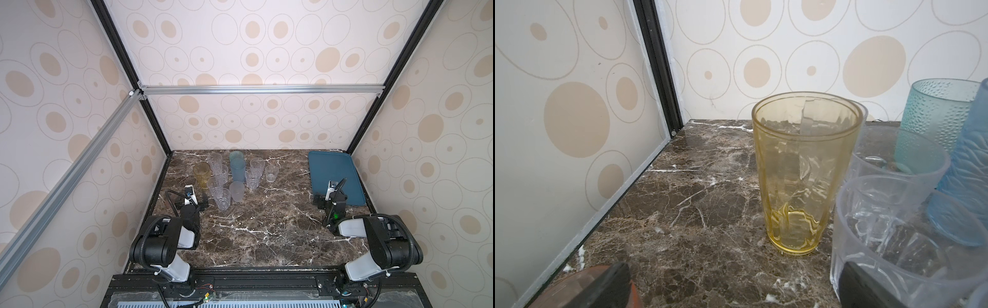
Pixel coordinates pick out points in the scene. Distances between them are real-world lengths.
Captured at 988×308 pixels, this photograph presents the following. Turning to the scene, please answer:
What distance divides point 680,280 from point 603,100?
0.993ft

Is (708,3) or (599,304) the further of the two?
(708,3)

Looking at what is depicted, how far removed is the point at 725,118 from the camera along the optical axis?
0.53 m

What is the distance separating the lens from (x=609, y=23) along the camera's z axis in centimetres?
35.8

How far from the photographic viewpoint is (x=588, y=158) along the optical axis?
330 mm

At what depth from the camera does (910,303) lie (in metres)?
0.13

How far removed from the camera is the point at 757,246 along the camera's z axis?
23.6 centimetres

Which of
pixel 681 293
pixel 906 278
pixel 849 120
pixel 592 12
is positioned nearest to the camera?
pixel 906 278

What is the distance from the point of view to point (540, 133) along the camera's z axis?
0.26 meters

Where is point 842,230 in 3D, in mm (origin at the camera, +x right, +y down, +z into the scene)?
(67, 48, 144)

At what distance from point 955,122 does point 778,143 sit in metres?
0.22

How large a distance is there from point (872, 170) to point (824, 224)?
6.2 centimetres

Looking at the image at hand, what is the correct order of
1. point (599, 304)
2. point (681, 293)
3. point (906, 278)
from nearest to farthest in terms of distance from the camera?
1. point (599, 304)
2. point (906, 278)
3. point (681, 293)

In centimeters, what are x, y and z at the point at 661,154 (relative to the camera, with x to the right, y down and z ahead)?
(-15.4, 0.0, 40.5)

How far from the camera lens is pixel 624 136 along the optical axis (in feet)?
1.32

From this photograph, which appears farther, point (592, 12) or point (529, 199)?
point (592, 12)

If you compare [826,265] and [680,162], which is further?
[680,162]

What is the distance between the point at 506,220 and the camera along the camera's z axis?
9.09 inches

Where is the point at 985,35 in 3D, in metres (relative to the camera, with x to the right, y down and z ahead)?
(0.403, -0.184, 0.365)

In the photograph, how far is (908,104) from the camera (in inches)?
10.55

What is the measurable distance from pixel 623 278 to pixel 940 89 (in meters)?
0.38

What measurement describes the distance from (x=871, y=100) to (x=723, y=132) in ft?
1.03

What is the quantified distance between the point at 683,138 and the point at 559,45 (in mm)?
236
